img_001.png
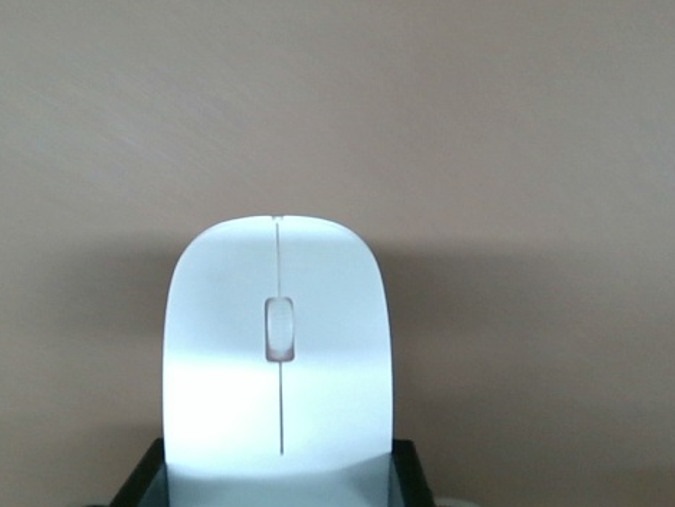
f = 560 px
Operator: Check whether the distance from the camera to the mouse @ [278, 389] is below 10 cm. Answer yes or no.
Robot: no
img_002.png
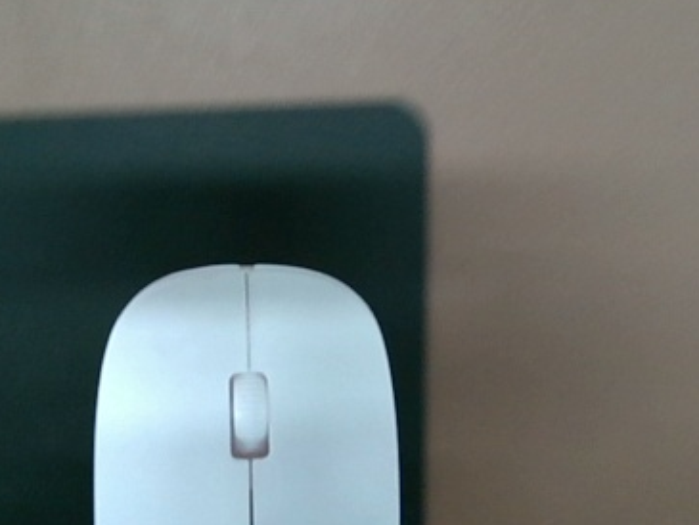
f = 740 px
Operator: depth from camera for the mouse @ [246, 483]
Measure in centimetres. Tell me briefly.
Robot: About 14 cm from the camera.
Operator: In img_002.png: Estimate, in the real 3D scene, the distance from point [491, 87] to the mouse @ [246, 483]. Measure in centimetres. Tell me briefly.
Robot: Looks like 13 cm.
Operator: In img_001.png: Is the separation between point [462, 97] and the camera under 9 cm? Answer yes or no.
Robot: no
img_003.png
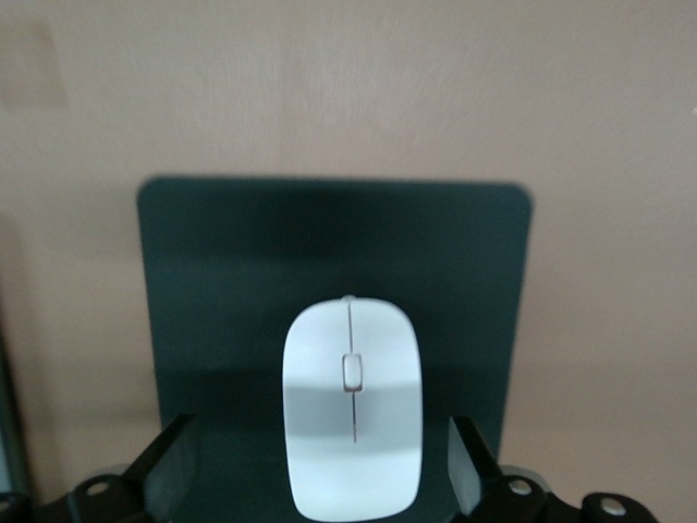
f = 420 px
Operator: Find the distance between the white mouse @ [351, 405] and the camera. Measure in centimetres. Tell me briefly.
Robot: About 19 cm from the camera.
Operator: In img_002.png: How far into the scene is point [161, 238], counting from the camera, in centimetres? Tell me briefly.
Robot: Estimated at 20 cm.
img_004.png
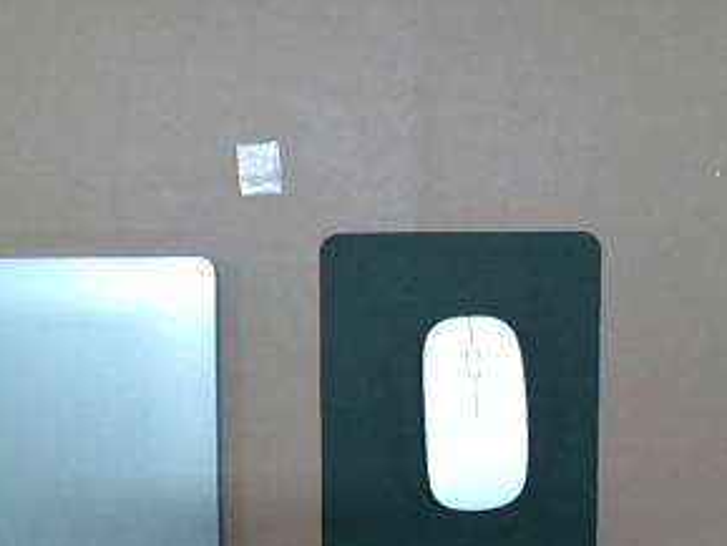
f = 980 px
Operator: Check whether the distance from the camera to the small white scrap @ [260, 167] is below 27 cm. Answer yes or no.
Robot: no
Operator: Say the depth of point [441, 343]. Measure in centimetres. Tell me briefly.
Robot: The camera is 57 cm from point [441, 343].
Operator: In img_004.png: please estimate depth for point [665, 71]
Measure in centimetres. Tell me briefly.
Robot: 58 cm, roughly.
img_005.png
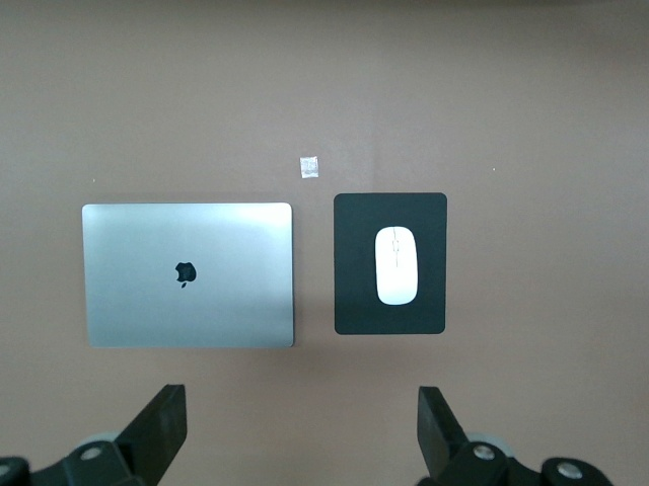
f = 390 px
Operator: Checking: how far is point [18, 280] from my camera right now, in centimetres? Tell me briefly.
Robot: Estimated at 58 cm.
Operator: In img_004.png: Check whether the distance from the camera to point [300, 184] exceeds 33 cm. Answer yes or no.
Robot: yes
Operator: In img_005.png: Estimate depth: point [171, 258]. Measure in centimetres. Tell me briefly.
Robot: I'd say 56 cm.
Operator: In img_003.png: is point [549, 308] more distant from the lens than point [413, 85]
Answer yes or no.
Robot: yes
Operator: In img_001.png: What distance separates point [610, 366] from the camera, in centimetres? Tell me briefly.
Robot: It's about 22 cm away.
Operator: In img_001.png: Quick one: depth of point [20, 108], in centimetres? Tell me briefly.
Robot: The camera is 18 cm from point [20, 108].
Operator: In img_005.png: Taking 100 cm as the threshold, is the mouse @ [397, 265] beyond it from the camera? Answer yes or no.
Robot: no
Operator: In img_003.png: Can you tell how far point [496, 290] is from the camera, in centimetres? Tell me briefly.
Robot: Close to 19 cm.
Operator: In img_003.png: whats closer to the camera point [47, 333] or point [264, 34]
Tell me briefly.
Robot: Point [264, 34], it seems.
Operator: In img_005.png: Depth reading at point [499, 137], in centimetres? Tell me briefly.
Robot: Its depth is about 55 cm.
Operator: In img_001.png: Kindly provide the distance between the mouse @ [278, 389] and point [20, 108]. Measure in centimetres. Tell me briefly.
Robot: I get 12 cm.
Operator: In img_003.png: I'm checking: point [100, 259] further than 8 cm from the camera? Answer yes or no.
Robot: yes
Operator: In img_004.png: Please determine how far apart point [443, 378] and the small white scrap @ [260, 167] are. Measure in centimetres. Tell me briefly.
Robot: My estimate is 16 cm.
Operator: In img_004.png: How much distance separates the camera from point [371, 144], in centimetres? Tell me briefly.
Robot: Point [371, 144] sits about 57 cm away.
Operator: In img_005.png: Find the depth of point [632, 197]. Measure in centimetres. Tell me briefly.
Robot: The depth is 56 cm.
